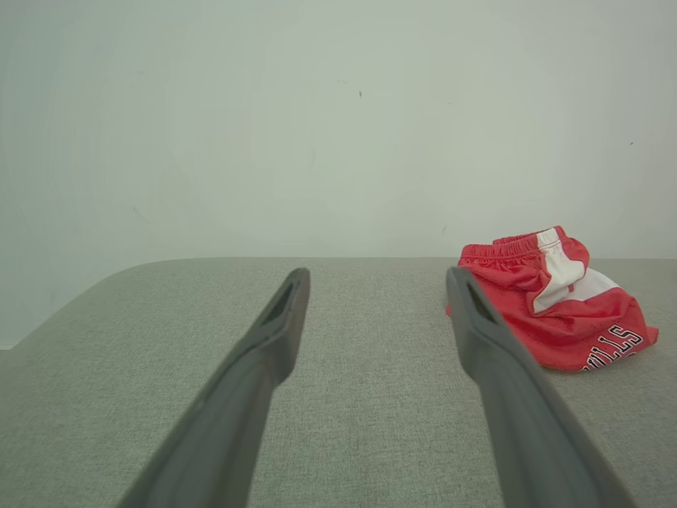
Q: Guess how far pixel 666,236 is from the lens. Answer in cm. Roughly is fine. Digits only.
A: 68
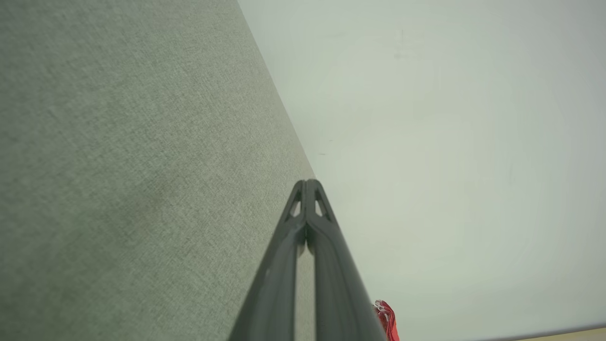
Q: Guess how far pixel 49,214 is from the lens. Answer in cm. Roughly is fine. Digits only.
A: 9
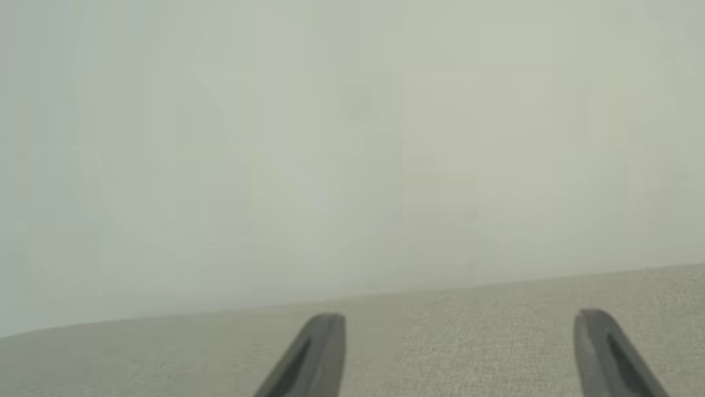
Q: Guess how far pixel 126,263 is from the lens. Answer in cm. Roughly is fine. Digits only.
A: 70
